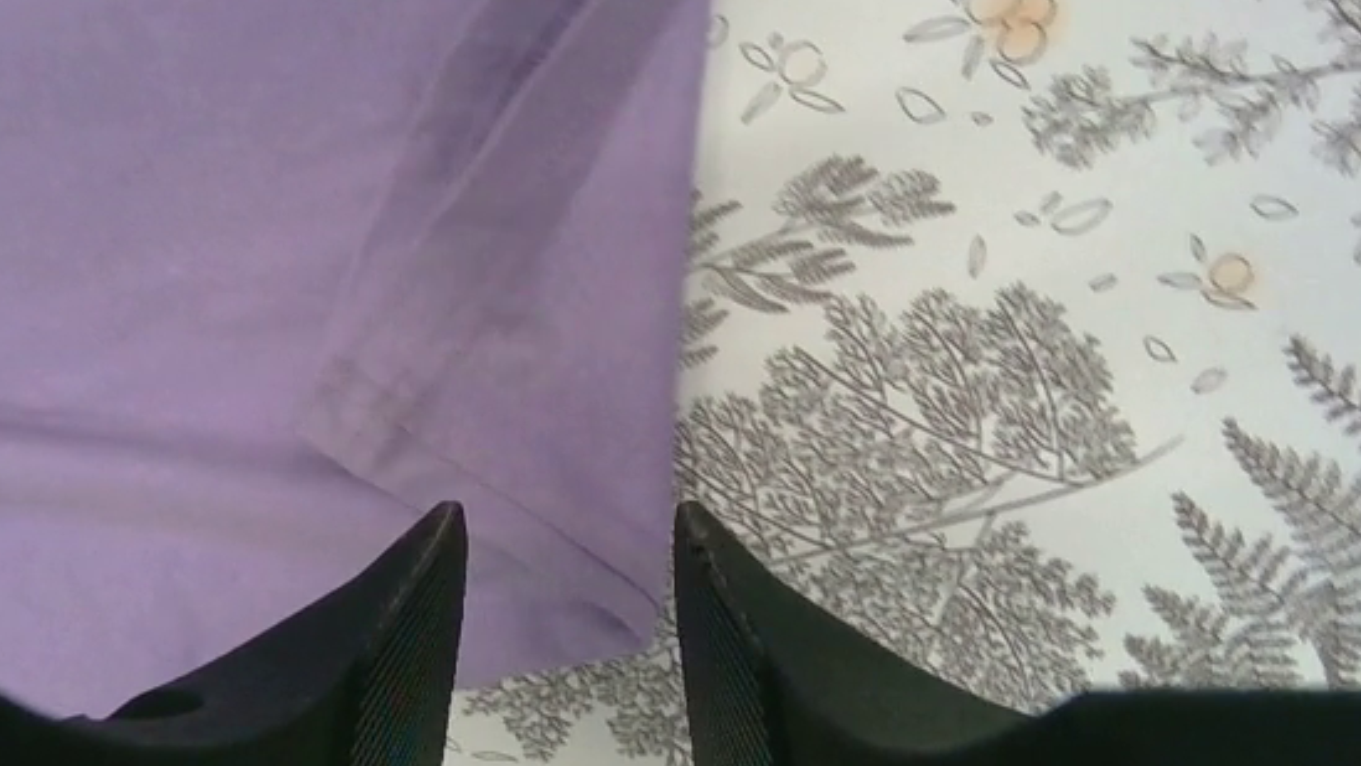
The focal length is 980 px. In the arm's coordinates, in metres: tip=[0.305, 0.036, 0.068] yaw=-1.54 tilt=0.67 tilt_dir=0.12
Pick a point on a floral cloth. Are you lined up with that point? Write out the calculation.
Floral cloth: pixel (1025, 390)
Where the gripper would land if it went straight down: (591, 435)
Gap right in the image ≈ 0.088 m
Gap up in the image ≈ 0.010 m
Image right, in the arm's axes = (cos(yaw), sin(yaw)) = (cos(-1.54), sin(-1.54)) = (0.031, -1.000)
Image up, in the arm's axes = (-sin(yaw), cos(yaw)) = (1.000, 0.031)
Move = gap right · image right + gap up · image up = 0.088 · (0.031, -1.000) + 0.010 · (1.000, 0.031) = (0.013, -0.088) m
New position = tip + move = (0.305, 0.036) + (0.013, -0.088) = (0.318, -0.052) m
Distance to move = √(0.013² + (-0.088)²) = 0.089 m
Lined up (within 0.02 m)? 0.089 ≥ 0.02, so no
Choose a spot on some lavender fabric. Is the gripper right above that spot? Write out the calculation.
Lavender fabric: pixel (236, 135)
Where the gripper would land if it went straight down: (591, 435)
Gap right in the image ≈ -0.072 m
Gap up in the image ≈ 0.061 m
Image right, in the arm's axes = (cos(yaw), sin(yaw)) = (cos(-1.54), sin(-1.54)) = (0.031, -1.000)
Image up, in the arm's axes = (-sin(yaw), cos(yaw)) = (1.000, 0.031)
Move = gap right · image right + gap up · image up = -0.072 · (0.031, -1.000) + 0.061 · (1.000, 0.031) = (0.059, 0.074) m
New position = tip + move = (0.305, 0.036) + (0.059, 0.074) = (0.364, 0.110) m
Distance to move = √(0.059² + 0.074²) = 0.095 m
Lined up (within 0.02 m)? 0.095 ≥ 0.02, so no
